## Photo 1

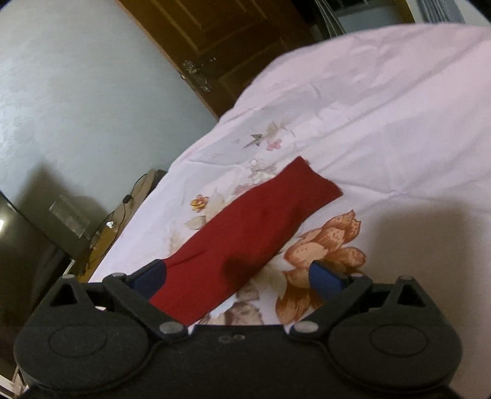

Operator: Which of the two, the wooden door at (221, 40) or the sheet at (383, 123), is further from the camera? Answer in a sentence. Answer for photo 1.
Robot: Ranking the wooden door at (221, 40) and the sheet at (383, 123) by depth, the farther comes out as the wooden door.
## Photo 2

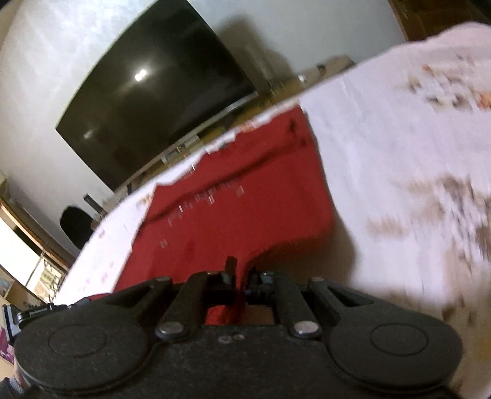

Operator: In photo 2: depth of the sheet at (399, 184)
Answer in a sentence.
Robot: The sheet at (399, 184) sits 20.1 cm from the camera.
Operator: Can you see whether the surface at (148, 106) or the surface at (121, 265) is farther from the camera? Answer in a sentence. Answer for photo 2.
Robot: Between the surface at (148, 106) and the surface at (121, 265), the greater distance from the camera belongs to the surface at (148, 106).
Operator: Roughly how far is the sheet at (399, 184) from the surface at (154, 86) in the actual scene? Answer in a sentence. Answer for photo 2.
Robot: The distance from the sheet at (399, 184) to the surface at (154, 86) is 110.5 cm.
